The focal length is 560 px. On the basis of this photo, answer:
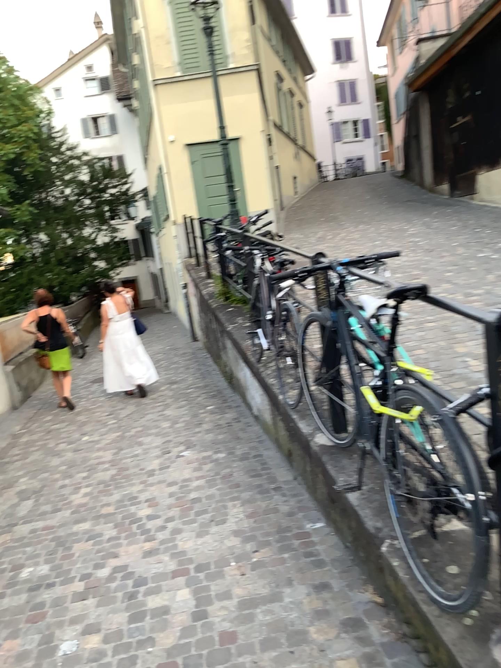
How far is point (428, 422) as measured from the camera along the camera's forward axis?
2127mm

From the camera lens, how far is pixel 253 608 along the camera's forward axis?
244 centimetres

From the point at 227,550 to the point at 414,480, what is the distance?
1409 millimetres

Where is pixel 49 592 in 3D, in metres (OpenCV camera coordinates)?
(-1.05, 1.35, 2.88)

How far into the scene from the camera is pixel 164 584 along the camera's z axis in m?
2.75

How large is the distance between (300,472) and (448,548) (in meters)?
1.90

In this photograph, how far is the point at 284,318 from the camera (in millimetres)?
3422

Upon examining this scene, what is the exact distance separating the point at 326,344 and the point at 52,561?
6.69 ft

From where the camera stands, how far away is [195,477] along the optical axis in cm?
414

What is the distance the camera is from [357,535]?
2398mm

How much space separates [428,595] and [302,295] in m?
1.57

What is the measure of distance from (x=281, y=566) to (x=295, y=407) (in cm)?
100

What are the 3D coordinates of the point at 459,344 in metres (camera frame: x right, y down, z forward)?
(1.62, 0.10, 4.32)

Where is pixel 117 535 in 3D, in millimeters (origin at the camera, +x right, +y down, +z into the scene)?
(-821, 1242, 3398)

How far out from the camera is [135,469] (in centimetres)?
453

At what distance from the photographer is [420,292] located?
2.19 meters

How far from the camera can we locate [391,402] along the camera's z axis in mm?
2092

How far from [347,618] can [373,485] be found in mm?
545
